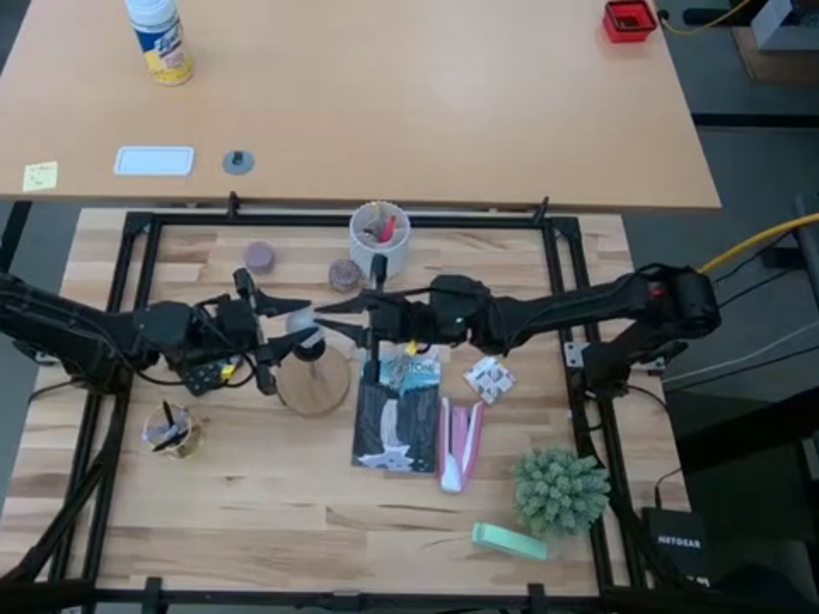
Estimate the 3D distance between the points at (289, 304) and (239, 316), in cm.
9.6
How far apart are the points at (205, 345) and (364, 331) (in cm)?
21.8
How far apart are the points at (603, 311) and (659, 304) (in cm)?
10.8
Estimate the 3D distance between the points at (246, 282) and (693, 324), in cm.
58.0
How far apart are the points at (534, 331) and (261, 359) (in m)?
0.377
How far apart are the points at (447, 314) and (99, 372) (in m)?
0.598
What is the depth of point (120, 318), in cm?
75.5
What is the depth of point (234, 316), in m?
0.700
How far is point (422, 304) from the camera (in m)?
0.759
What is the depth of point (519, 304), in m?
0.743
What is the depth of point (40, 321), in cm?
71.3
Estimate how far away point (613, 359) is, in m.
0.874
